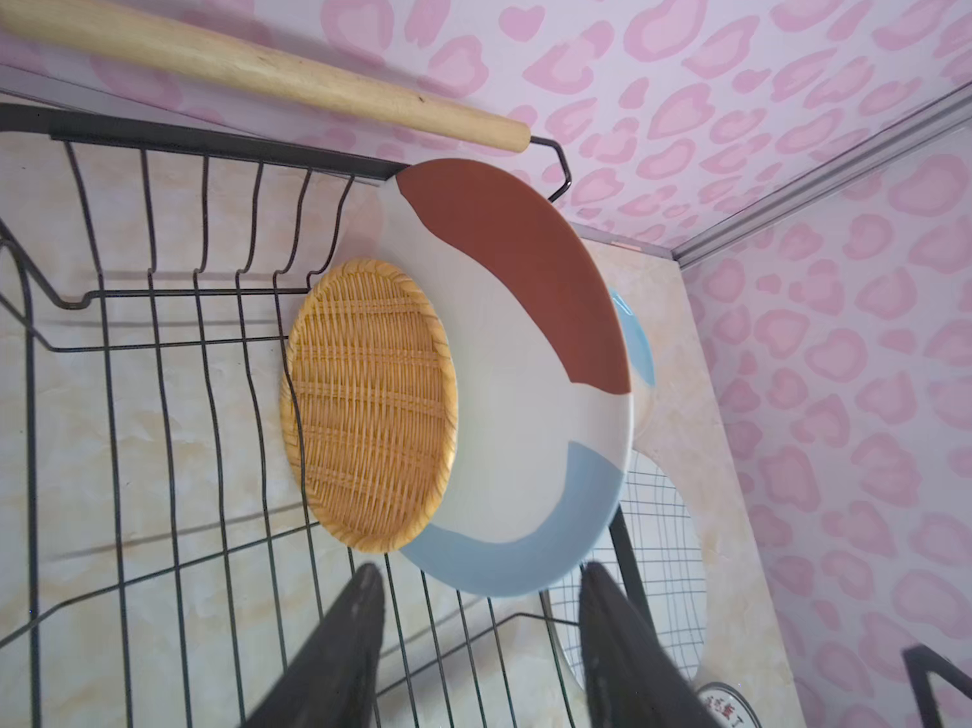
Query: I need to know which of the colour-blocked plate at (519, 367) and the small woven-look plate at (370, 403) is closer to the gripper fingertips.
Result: The colour-blocked plate.
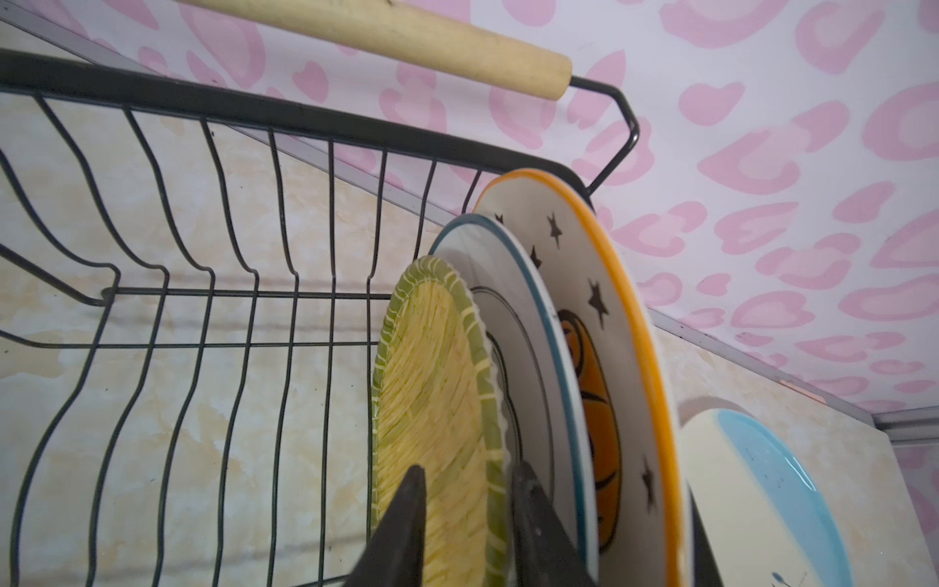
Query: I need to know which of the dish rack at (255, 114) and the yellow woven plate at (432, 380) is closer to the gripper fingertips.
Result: The yellow woven plate.
